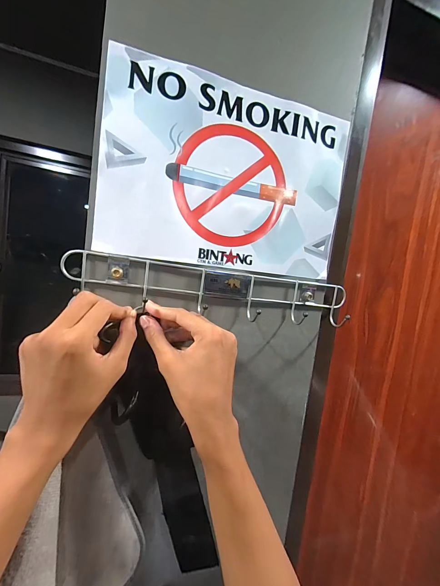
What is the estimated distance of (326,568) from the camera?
0.518m

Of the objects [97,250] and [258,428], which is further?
[258,428]

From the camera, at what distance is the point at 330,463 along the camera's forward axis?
498 millimetres

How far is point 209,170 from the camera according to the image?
0.307m

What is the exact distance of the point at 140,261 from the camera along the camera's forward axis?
0.979 ft

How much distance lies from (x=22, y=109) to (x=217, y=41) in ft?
3.540

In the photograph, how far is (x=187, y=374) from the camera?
25.1cm

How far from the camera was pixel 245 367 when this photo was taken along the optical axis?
0.354 m

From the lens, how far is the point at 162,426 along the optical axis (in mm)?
322

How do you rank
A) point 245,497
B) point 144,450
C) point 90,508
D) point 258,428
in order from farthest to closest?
point 258,428
point 144,450
point 90,508
point 245,497

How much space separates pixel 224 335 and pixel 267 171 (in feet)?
0.681

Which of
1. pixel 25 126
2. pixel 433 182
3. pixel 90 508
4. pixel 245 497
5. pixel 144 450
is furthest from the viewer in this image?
pixel 25 126

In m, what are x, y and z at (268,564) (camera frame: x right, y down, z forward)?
(0.045, 0.248, 0.245)

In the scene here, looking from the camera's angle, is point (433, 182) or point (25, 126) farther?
point (25, 126)

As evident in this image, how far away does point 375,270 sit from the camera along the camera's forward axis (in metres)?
0.473

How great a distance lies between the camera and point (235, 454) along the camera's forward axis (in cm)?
25.4

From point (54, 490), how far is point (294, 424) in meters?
0.297

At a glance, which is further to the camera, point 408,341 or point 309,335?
point 408,341

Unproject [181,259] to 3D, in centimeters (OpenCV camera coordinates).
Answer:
(-4.5, -3.9, 31.2)

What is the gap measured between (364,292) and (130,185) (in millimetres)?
416

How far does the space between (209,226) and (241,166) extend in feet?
0.267

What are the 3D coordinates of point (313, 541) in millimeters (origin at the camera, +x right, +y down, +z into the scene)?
(177, 467, 503)

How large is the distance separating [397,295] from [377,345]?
3.87 inches
